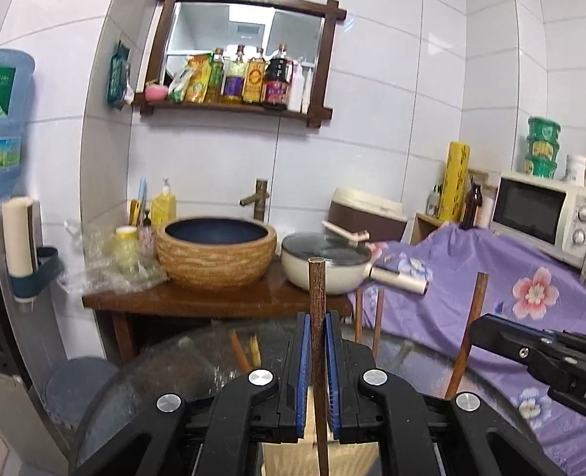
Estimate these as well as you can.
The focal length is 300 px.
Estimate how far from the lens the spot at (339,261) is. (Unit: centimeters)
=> 83.0 centimeters
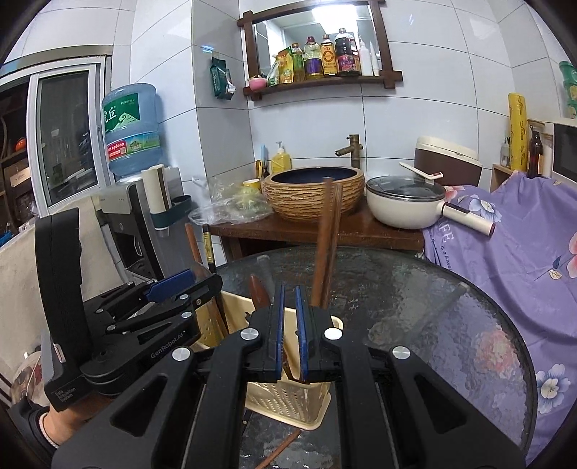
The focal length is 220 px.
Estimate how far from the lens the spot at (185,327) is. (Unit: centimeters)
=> 11.2 centimeters
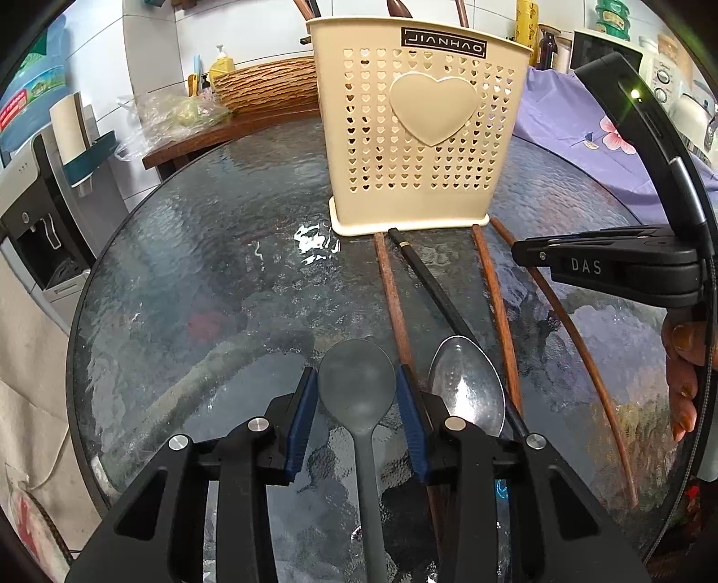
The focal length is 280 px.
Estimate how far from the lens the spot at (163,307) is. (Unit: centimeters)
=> 16.7 centimeters
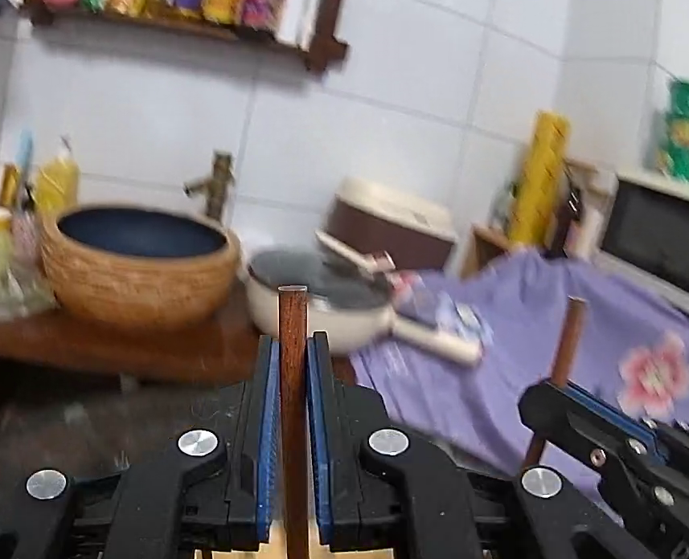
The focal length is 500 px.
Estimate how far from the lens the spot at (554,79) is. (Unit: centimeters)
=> 133.0 centimeters
